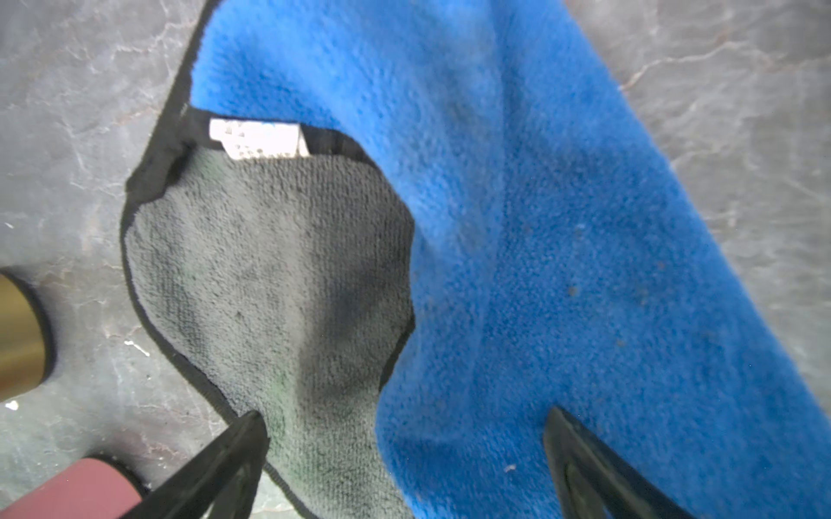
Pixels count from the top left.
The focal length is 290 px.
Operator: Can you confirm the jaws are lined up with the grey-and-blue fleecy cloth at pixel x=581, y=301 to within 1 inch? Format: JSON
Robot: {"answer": false}
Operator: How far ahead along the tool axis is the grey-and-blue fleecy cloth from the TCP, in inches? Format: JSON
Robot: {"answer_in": 0.4}
